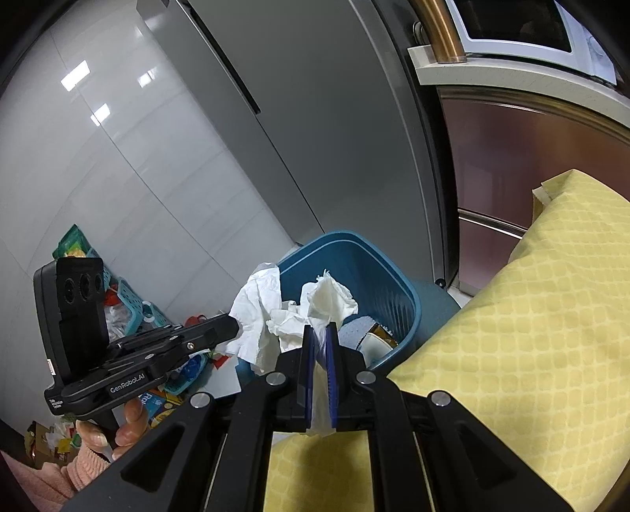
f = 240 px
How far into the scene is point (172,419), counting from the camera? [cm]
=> 5.4 centimetres
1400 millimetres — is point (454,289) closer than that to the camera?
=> yep
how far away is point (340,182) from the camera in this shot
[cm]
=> 67.6 centimetres
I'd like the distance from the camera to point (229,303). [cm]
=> 135.9 centimetres
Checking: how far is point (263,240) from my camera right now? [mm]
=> 1337 millimetres
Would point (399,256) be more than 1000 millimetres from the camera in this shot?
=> nope
